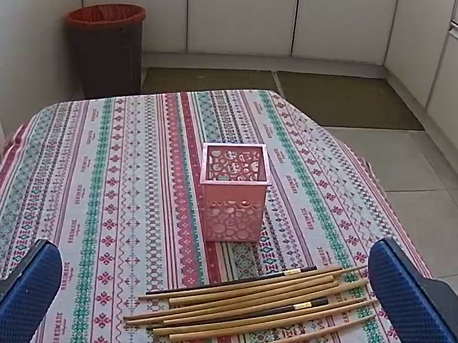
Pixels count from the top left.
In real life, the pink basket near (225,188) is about 0.118 m long.
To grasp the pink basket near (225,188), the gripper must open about 0.069 m.
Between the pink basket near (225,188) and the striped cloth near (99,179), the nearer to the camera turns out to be the pink basket.
